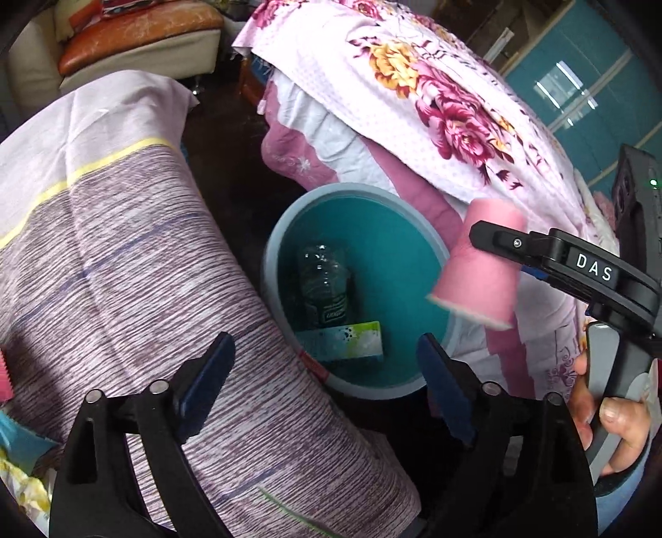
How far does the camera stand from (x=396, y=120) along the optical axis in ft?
0.987

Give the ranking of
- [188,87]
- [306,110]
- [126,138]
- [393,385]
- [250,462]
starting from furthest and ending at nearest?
[188,87] → [306,110] → [393,385] → [126,138] → [250,462]

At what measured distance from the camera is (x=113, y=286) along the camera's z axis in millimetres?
114

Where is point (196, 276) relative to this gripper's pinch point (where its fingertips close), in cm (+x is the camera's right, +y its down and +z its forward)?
(-7.5, -3.1, 0.6)

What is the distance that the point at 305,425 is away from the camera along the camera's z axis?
12.6 cm

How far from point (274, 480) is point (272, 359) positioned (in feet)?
0.250

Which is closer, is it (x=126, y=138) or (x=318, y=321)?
(x=126, y=138)

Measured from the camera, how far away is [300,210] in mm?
240

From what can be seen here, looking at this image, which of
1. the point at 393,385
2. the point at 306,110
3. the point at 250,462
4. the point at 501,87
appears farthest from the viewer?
the point at 501,87

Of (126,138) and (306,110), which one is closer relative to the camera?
(126,138)

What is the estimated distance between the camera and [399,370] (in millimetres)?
274

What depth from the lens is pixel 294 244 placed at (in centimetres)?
28.7

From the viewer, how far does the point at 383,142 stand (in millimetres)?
320

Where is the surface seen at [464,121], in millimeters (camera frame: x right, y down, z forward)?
(168, -178, 235)

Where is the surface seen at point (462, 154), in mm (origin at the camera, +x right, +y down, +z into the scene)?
(167, -138, 252)

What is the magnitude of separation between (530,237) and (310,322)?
29.5 cm

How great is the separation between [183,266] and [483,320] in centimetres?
18.7

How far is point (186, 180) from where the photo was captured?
164 millimetres

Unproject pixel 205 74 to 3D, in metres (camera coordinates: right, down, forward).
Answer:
(-0.530, -0.867, 0.793)

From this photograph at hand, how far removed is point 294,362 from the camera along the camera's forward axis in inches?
5.72

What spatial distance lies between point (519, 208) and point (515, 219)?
14.9 cm

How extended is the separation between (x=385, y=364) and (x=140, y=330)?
0.292 metres

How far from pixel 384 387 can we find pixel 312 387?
99 mm

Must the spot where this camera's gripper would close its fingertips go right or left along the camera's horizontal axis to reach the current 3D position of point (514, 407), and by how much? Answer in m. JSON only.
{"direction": "right", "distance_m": 0.061}

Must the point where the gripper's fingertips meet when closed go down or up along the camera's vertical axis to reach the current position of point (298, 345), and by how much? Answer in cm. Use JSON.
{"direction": "down", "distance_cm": 2.5}

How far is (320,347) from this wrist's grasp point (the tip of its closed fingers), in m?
0.204
